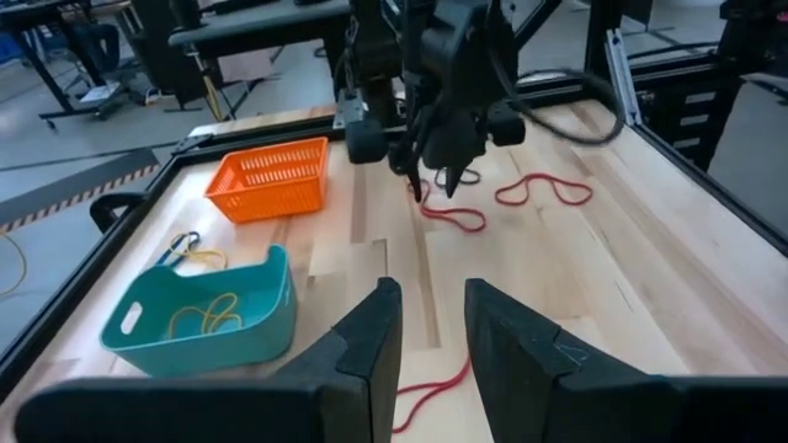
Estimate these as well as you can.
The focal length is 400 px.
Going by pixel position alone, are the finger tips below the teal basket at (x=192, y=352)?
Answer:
no
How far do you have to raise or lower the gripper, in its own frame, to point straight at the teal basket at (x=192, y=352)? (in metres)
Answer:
down: 0.151
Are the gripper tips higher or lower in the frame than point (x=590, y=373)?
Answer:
higher
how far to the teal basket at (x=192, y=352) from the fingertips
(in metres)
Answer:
0.287
